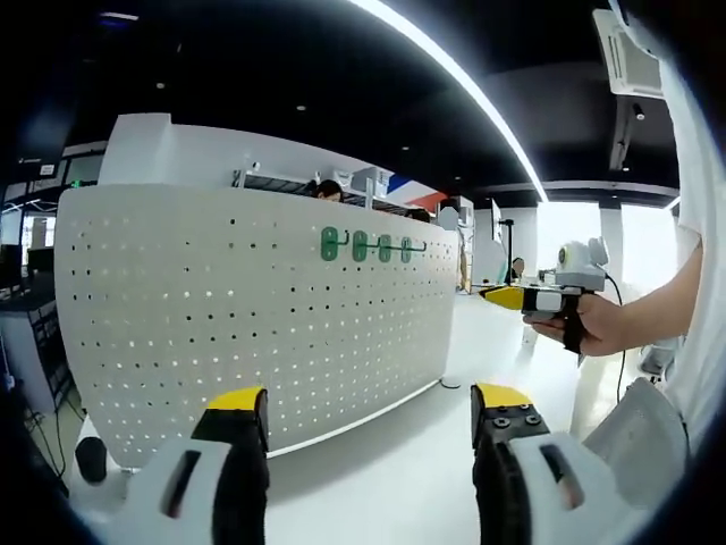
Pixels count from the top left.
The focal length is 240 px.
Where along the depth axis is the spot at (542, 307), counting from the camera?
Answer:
Roughly 22.9 cm from the viewpoint.
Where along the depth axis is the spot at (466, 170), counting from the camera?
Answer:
Roughly 379.5 cm from the viewpoint.
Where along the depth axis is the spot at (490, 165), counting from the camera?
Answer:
Roughly 348.0 cm from the viewpoint.
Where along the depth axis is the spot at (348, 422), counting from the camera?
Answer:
Roughly 36.6 cm from the viewpoint.
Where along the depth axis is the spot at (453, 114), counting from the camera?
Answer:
Roughly 229.8 cm from the viewpoint.
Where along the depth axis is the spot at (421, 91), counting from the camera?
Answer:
Roughly 196.2 cm from the viewpoint.
